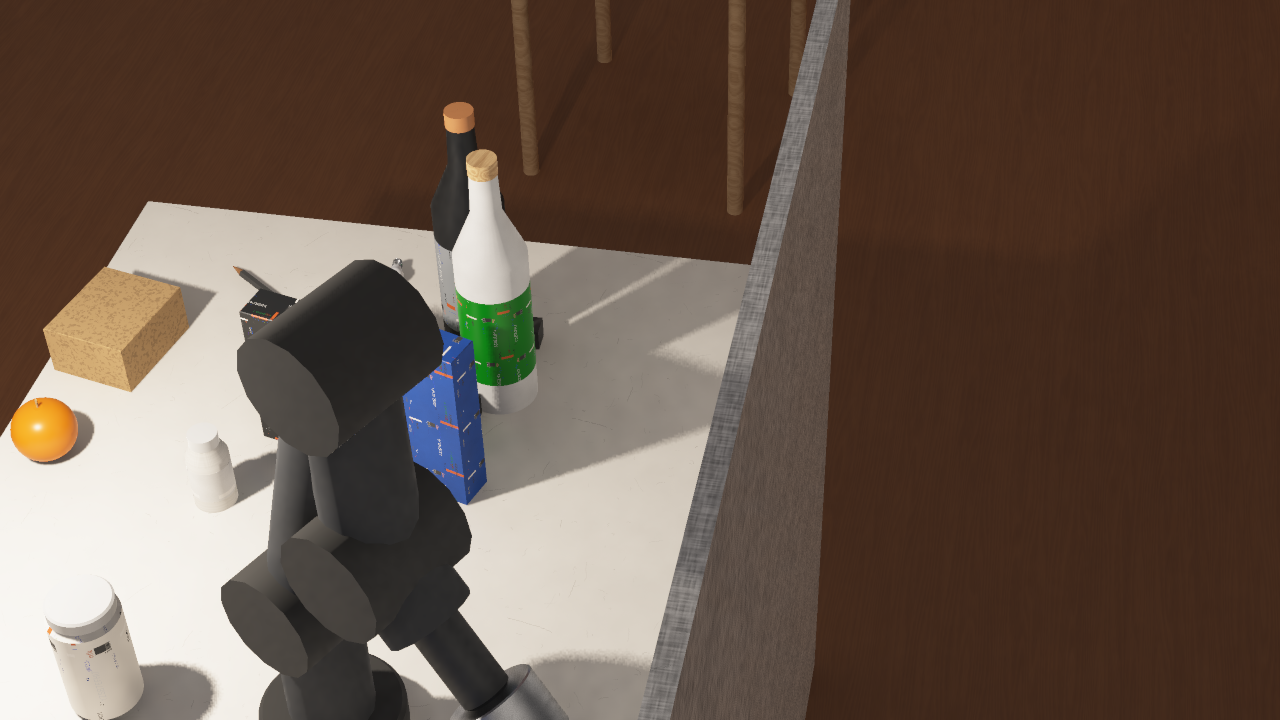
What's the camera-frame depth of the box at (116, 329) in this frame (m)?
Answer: 2.14 m.
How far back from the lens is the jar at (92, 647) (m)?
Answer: 1.75 m.
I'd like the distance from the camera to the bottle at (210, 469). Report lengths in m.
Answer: 1.98 m.
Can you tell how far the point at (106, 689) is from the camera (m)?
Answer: 1.79 m.
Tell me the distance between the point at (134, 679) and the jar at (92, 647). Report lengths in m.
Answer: 0.08 m.
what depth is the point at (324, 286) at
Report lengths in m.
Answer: 1.44 m.
